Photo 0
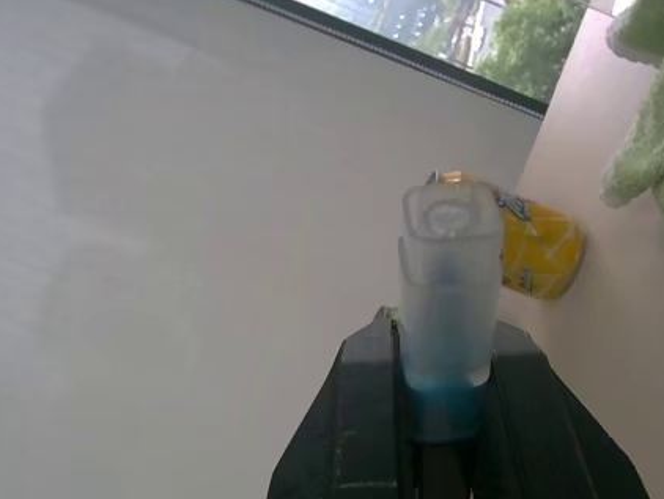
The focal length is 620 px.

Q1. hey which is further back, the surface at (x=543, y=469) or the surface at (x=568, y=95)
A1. The surface at (x=568, y=95).

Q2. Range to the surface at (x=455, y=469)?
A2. 0.078 meters.

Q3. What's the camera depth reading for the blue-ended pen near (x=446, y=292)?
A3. 0.070 meters.

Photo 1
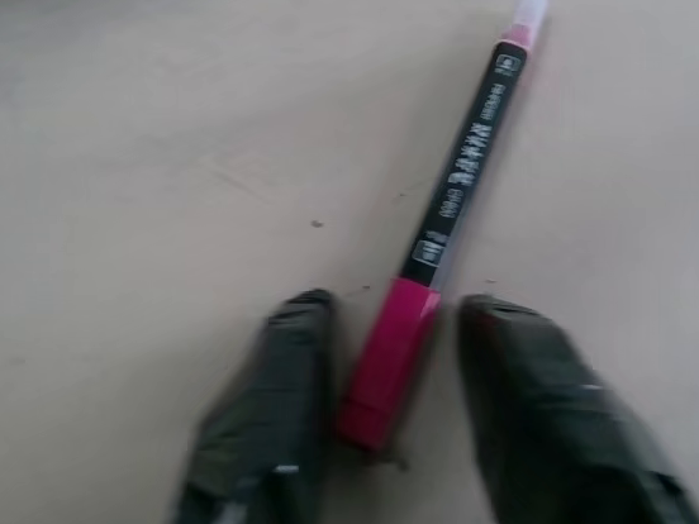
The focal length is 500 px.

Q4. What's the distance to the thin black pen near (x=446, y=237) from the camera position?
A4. 0.099 meters.

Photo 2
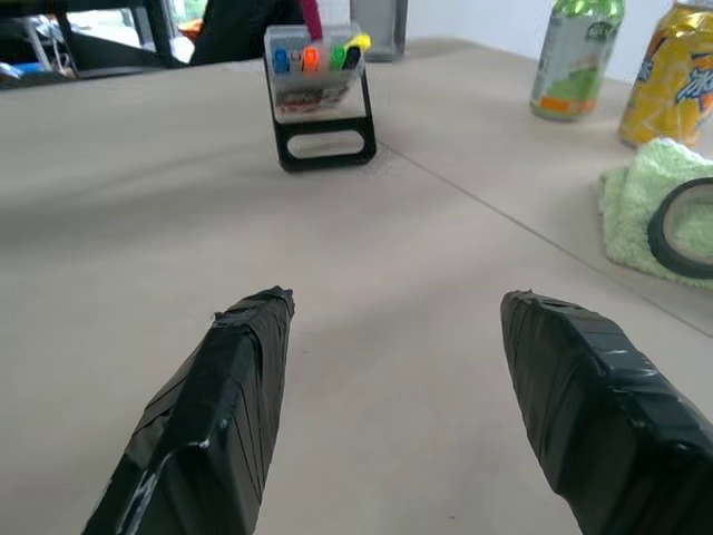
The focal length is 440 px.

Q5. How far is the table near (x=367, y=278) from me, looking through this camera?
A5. 0.230 meters.

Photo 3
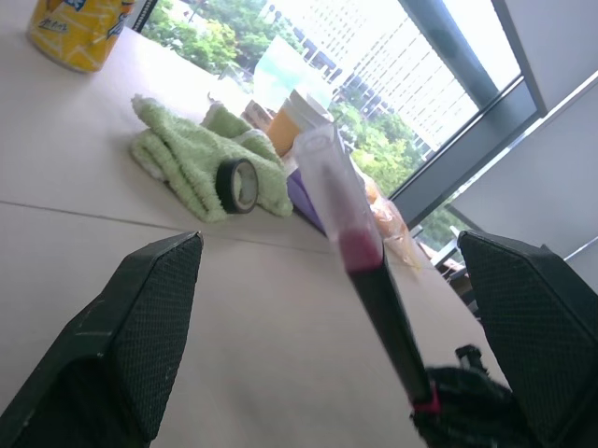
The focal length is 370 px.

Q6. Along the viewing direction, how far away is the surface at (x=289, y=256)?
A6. 0.368 meters.

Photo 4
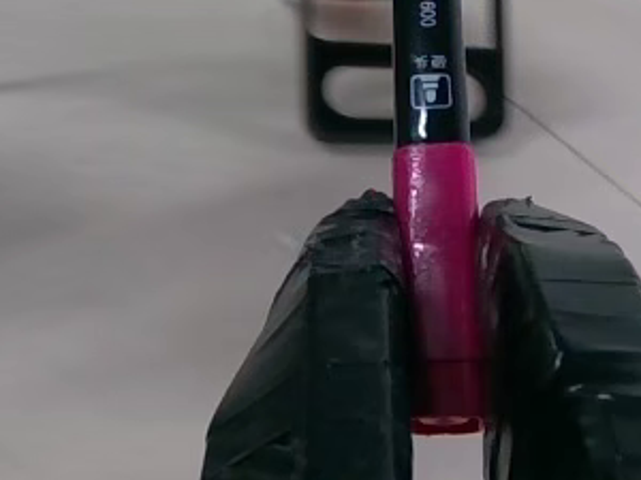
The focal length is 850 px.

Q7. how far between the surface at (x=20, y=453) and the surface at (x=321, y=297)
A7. 0.136 meters.

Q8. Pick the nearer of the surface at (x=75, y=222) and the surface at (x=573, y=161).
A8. The surface at (x=75, y=222).

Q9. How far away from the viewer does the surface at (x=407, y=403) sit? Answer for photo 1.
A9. 0.091 meters.

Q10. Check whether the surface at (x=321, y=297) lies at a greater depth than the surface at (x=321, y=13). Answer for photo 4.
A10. No.

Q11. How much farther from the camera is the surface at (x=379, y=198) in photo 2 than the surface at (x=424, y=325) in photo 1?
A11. 0.205 meters.

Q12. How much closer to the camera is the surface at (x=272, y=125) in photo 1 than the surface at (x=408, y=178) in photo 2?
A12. 0.203 meters.

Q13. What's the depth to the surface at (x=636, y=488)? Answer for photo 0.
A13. 0.061 meters.

